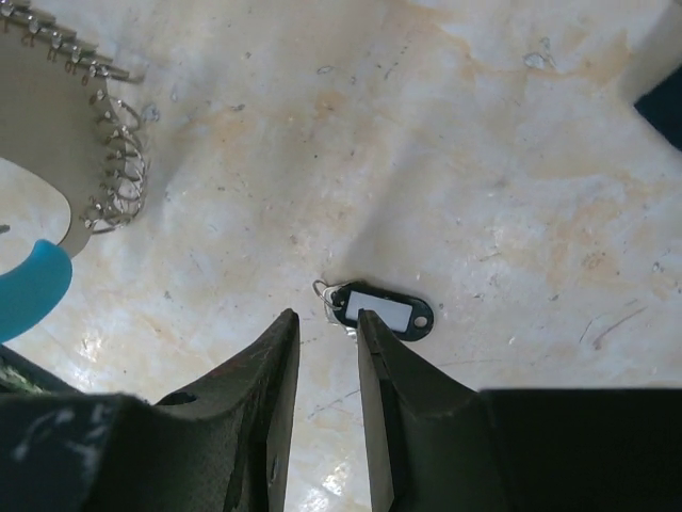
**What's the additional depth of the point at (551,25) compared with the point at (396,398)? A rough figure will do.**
9 cm

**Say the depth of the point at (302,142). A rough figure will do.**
19 cm

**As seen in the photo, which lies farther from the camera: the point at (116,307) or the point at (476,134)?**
the point at (116,307)

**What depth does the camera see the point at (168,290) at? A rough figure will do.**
22 cm

